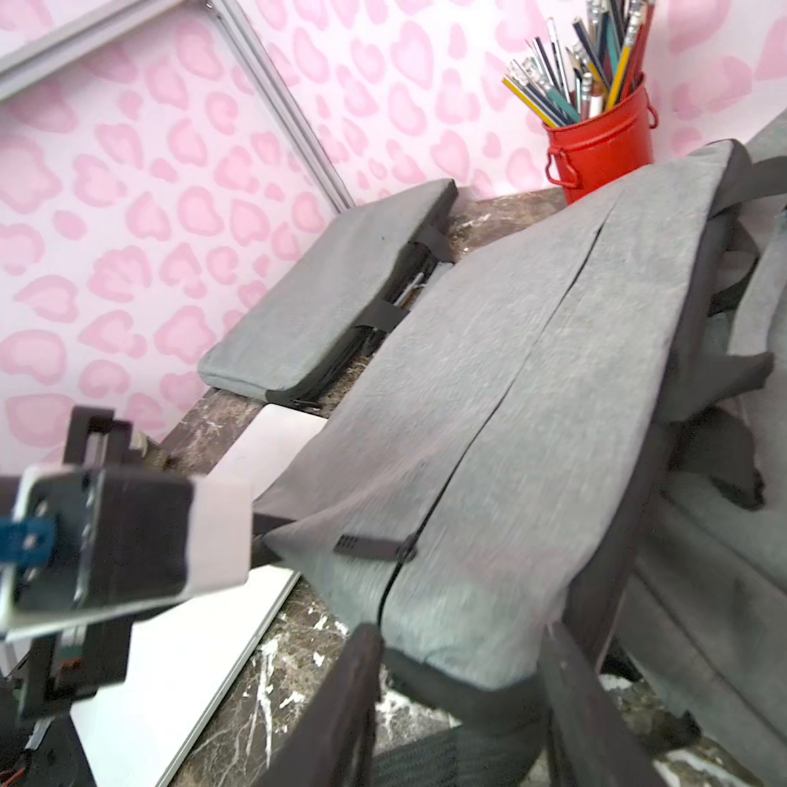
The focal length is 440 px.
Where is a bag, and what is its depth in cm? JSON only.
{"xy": [290, 345], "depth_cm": 56.4}
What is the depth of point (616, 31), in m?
0.36
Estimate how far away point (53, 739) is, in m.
0.36
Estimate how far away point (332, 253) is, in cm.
71.7
